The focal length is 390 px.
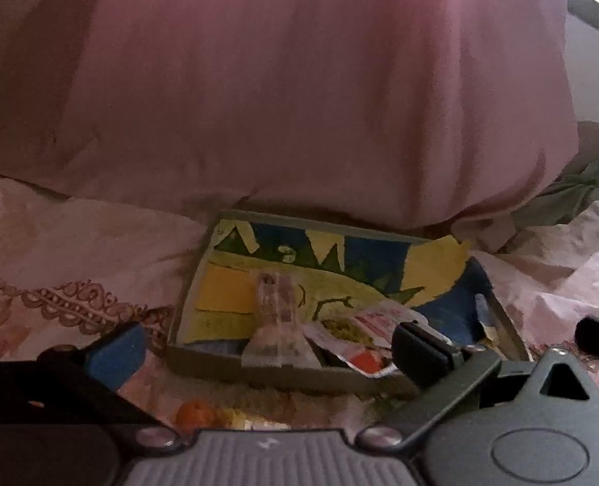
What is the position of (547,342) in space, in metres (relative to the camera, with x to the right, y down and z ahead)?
(0.306, 0.123, 0.394)

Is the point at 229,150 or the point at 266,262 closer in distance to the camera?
the point at 266,262

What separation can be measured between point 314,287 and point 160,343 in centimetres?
19.6

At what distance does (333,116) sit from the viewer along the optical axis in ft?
1.952

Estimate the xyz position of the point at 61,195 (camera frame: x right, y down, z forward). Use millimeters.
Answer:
(-330, -65, 464)

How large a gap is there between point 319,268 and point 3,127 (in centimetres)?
64.9

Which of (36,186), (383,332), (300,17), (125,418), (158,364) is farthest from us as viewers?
(300,17)

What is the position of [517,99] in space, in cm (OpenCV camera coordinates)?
(35.1, -22.4, 51.7)

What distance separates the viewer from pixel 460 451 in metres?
0.055

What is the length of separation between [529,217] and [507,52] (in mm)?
349

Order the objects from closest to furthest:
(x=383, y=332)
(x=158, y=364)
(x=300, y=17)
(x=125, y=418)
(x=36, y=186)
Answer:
(x=125, y=418) < (x=158, y=364) < (x=383, y=332) < (x=36, y=186) < (x=300, y=17)

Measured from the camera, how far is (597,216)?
0.616 meters

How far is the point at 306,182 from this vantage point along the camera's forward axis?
0.611 metres

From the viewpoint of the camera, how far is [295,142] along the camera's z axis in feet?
2.000

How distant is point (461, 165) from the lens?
57.2 cm

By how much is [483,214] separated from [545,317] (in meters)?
0.257

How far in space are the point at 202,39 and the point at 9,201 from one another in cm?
37.4

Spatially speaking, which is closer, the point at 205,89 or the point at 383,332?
the point at 383,332

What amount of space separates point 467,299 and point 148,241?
0.401 meters

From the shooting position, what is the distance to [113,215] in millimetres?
454

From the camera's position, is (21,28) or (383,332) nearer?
(383,332)

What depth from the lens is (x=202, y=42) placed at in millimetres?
533

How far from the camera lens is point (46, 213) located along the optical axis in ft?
1.391
